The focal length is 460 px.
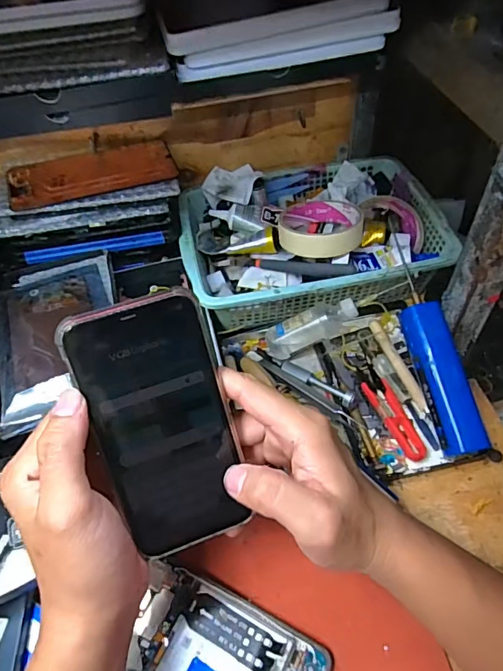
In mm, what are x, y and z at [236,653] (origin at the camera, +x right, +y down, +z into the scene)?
(-10, 213, 311)

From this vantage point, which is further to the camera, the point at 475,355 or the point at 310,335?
the point at 475,355

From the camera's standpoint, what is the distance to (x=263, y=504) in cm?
23.7

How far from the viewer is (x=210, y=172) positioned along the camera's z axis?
529 mm

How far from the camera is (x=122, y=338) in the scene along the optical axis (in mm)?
249

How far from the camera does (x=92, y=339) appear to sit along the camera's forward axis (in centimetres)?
24.5

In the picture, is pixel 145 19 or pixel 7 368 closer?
pixel 145 19

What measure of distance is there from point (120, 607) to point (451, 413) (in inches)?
11.16

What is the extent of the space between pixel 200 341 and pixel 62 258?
277 mm

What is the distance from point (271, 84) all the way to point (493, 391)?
1.589ft

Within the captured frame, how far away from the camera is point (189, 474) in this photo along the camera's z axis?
0.909ft

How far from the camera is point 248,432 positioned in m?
0.291

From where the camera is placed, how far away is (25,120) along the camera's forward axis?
369 millimetres

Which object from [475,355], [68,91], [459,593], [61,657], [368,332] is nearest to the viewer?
[61,657]

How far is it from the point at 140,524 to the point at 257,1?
0.437 metres

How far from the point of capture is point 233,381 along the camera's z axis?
0.271 metres

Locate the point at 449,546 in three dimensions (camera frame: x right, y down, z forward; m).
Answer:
(0.121, 0.128, 0.282)

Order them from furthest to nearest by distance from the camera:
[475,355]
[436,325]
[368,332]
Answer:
1. [475,355]
2. [368,332]
3. [436,325]

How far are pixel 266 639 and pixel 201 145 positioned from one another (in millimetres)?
460

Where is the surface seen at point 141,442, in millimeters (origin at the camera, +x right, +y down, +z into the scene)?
(-63, 61, 264)

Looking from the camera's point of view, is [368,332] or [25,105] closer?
[25,105]

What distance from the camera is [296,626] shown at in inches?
12.77

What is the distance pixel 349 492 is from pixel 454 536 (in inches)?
6.44
